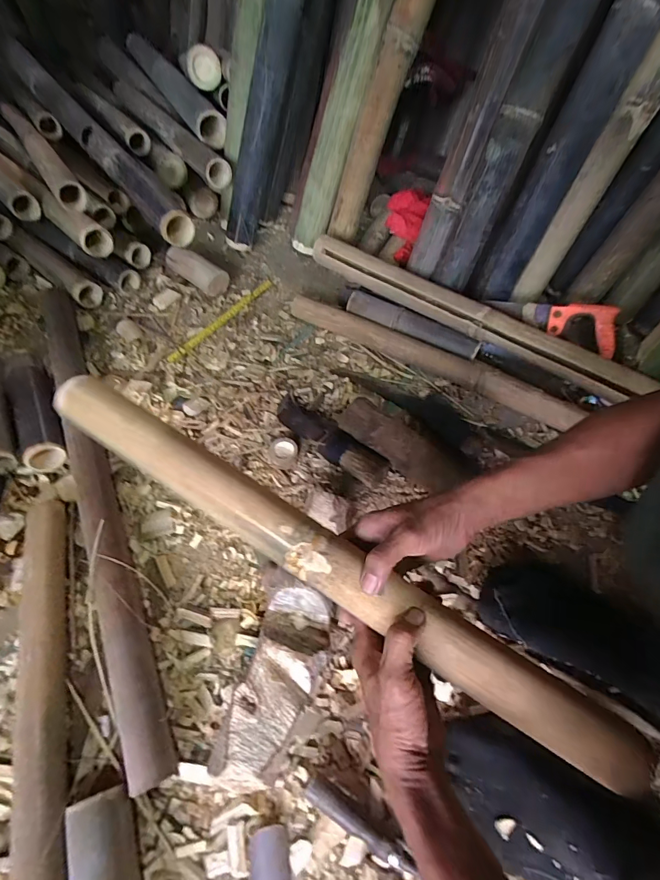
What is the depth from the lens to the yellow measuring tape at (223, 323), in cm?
85.0
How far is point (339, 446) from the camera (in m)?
0.646
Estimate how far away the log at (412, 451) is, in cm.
63.6
